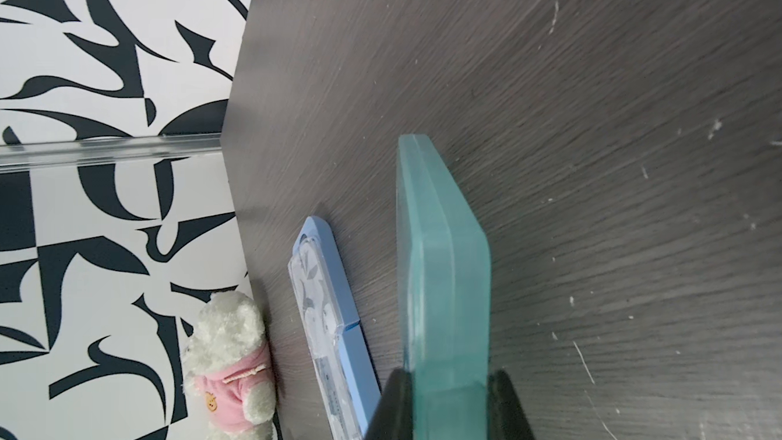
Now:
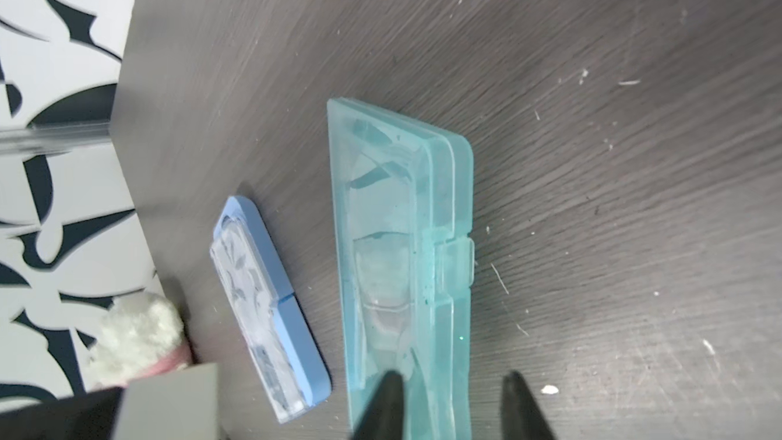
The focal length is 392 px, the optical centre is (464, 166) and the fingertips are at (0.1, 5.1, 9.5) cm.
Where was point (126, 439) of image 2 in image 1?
out of view
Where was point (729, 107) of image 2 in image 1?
out of view
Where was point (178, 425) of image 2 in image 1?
out of view
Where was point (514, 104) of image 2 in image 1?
[614, 156]
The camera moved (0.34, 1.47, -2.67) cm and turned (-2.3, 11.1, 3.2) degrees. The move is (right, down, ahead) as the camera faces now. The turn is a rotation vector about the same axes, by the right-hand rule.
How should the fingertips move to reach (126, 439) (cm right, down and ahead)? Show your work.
Match in image 1: out of view, so can't triangulate
Depth by eye ≈ 8.6 cm
Right of the camera ≈ -7.4 cm
Down from the camera ≈ 5.6 cm
Offset = (right, down, depth) − fingertips = (-7.4, 5.6, 8.6) − (0.1, 5.1, 9.5) = (-7.5, 0.5, -0.9) cm
Between the fingers? no
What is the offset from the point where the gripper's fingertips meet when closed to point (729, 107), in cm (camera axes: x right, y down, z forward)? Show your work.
Match in image 1: out of view, so can't triangulate
Depth by eye ≈ 13.1 cm
Right of the camera ≈ 8.9 cm
Down from the camera ≈ -1.8 cm
Offset = (right, down, depth) − fingertips = (8.9, -1.8, 13.1) − (0.1, 5.1, 9.5) = (8.8, -6.9, 3.6) cm
Between the fingers? no
